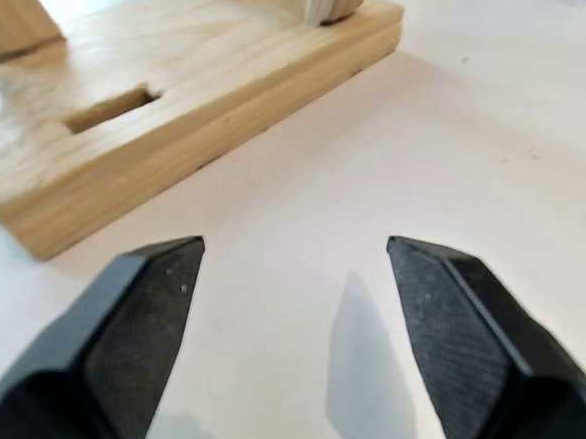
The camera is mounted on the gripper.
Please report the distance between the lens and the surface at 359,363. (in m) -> 0.088 m.
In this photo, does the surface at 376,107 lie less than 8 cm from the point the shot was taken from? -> Nope.
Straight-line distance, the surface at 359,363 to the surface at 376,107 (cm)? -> 13.3 cm.
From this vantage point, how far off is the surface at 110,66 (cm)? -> 14.2 cm.
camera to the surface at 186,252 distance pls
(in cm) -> 8.5 cm.
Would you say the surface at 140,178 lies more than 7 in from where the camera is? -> Nope.
